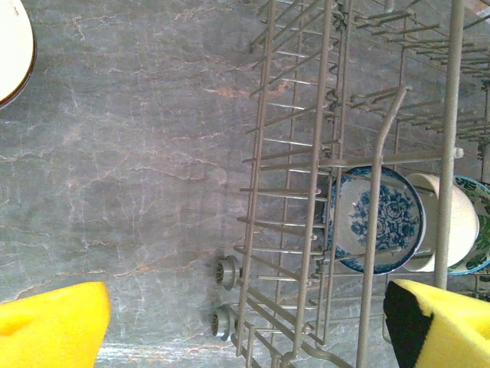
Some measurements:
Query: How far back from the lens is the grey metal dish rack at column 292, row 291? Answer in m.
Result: 0.372
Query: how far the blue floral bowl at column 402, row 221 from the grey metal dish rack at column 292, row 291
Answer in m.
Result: 0.153
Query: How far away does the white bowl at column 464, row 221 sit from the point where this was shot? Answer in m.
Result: 0.308
